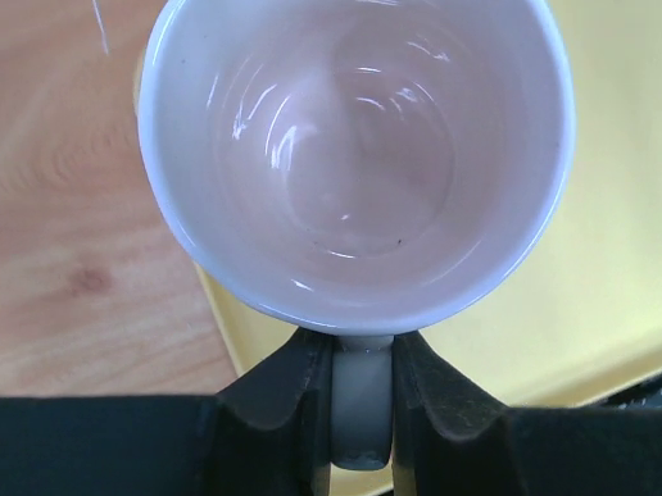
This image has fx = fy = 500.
Input: Verify: the point at (418, 386) has smaller depth from the camera than the point at (137, 388).
A) Yes
B) No
Output: A) Yes
Input: From where the camera stands, is the point at (4, 309) or the point at (531, 195) closer?
A) the point at (531, 195)
B) the point at (4, 309)
Output: A) the point at (531, 195)
Input: Estimate how far from the lens the point at (8, 69) is.
A) 205mm
B) 381mm
Output: A) 205mm
